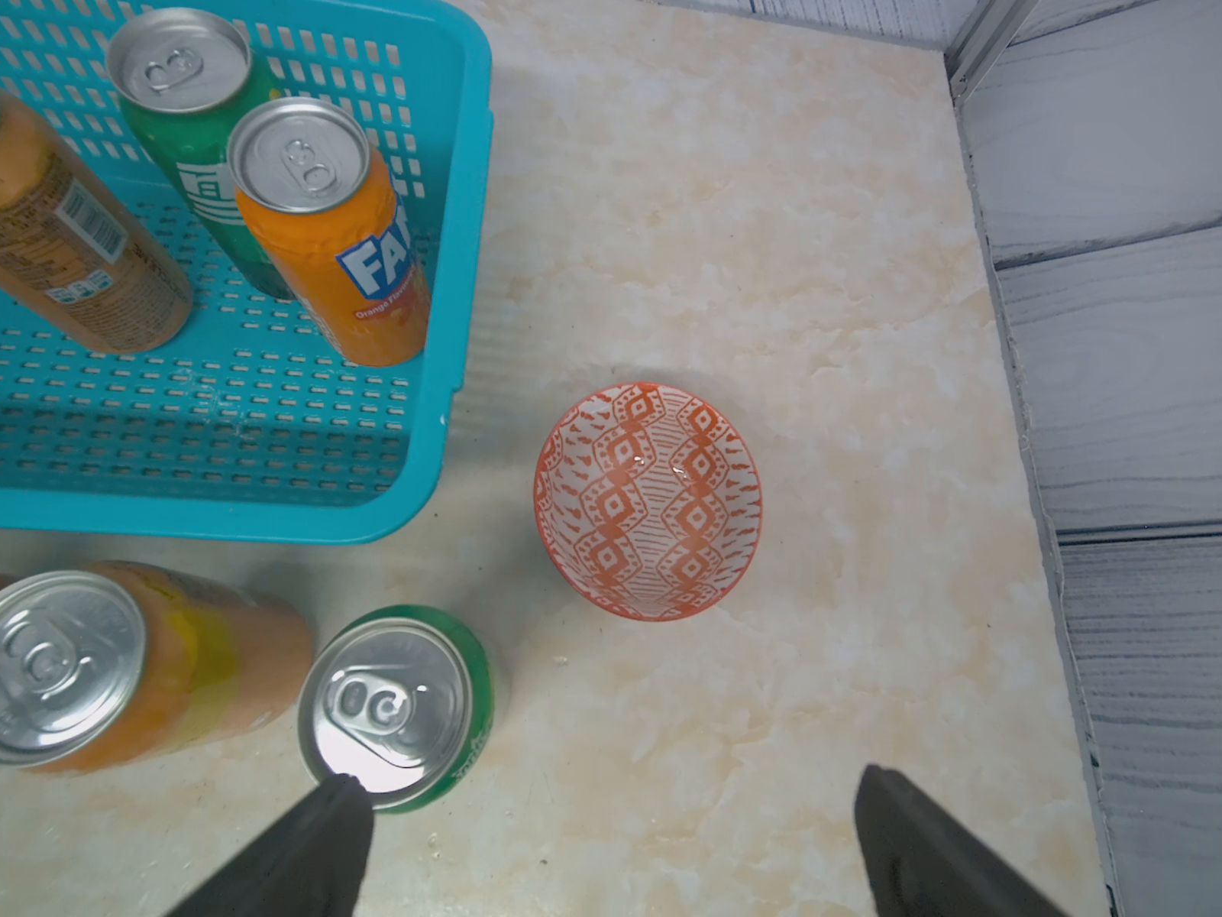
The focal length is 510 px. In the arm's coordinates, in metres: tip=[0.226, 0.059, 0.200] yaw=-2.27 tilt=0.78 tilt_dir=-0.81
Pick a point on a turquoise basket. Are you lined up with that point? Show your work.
Turquoise basket: at (231, 434)
Going straight down, the gripper lands at: (578, 701)
Gap right in the picture ≈ -0.200 m
Gap up in the picture ≈ 0.130 m
Picture right, in the arm's axes = (cos(yaw), sin(yaw)) = (cos(-2.27), sin(-2.27)) = (-0.644, -0.765)
Picture up, in the arm's axes = (-sin(yaw), cos(yaw)) = (0.765, -0.644)
Move = gap right × picture right + gap up × picture up = -0.200 × (-0.644, -0.765) + 0.130 × (0.765, -0.644) = (0.228, 0.069) m
New position = tip + move = (0.226, 0.059) + (0.228, 0.069) = (0.454, 0.128) m
Distance to move = √(0.228² + 0.069²) = 0.238 m
Lined up (within 0.02 m)? 0.238 ≥ 0.02, so no
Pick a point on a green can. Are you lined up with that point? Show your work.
Green can: at (405, 685)
Going straight down, the gripper lands at: (578, 701)
Gap right in the picture ≈ -0.062 m
Gap up in the picture ≈ 0.012 m
Picture right, in the arm's axes = (cos(yaw), sin(yaw)) = (cos(-2.27), sin(-2.27)) = (-0.644, -0.765)
Picture up, in the arm's axes = (-sin(yaw), cos(yaw)) = (0.765, -0.644)
Move = gap right × picture right + gap up × picture up = -0.062 × (-0.644, -0.765) + 0.012 × (0.765, -0.644) = (0.049, 0.040) m
New position = tip + move = (0.226, 0.059) + (0.049, 0.040) = (0.275, 0.099) m
Distance to move = √(0.049² + 0.040²) = 0.063 m
Lined up (within 0.02 m)? 0.063 ≥ 0.02, so no
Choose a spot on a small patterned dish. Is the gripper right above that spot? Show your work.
Small patterned dish: at (649, 501)
Going straight down, the gripper lands at: (578, 701)
Gap right in the picture ≈ 0.038 m
Gap up in the picture ≈ 0.102 m
Picture right, in the arm's axes = (cos(yaw), sin(yaw)) = (cos(-2.27), sin(-2.27)) = (-0.644, -0.765)
Picture up, in the arm's axes = (-sin(yaw), cos(yaw)) = (0.765, -0.644)
Move = gap right × picture right + gap up × picture up = 0.038 × (-0.644, -0.765) + 0.102 × (0.765, -0.644) = (0.054, -0.095) m
New position = tip + move = (0.226, 0.059) + (0.054, -0.095) = (0.280, -0.036) m
Distance to move = √(0.054² + (-0.095)²) = 0.109 m
Lined up (within 0.02 m)? 0.109 ≥ 0.02, so no
